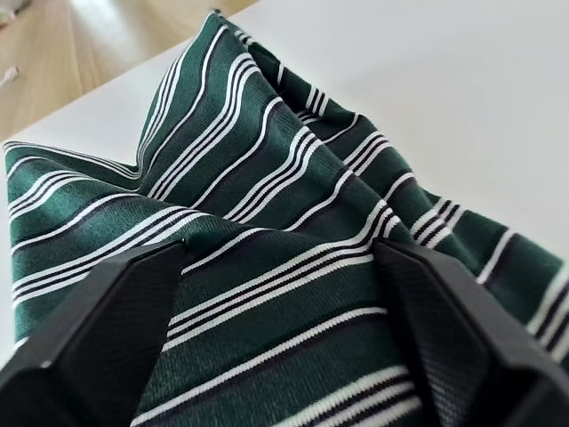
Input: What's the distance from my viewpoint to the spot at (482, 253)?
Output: 9.0 cm.
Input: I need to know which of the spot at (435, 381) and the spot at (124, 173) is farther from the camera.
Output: The spot at (124, 173).
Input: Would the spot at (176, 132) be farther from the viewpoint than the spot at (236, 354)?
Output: Yes.
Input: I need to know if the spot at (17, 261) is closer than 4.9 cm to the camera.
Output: No.
